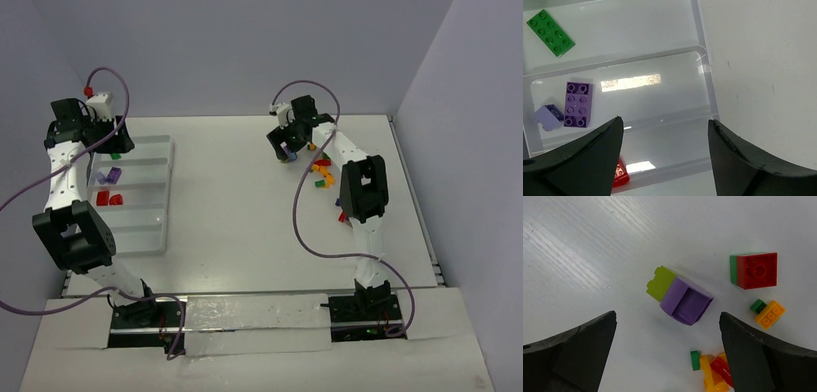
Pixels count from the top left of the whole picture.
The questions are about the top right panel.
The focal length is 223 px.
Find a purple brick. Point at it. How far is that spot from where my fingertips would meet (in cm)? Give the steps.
Where the fingertips would meet: at (664, 123), depth ≈ 14.9 cm
Purple brick: at (578, 105), depth ≈ 30.9 cm
Ahead = object depth - fingertip depth = 30.9 - 14.9 = 16.0 cm
Right of the fingertips ≈ -12.7 cm
Down from the fingertips ≈ -0.6 cm
Straight-line distance = √(ahead² + right² + down²) = √(16.0² + (-12.7)² + (-0.6)²) = 20.4 cm
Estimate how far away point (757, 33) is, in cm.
36.3
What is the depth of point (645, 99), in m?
0.34
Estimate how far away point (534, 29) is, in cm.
31.2
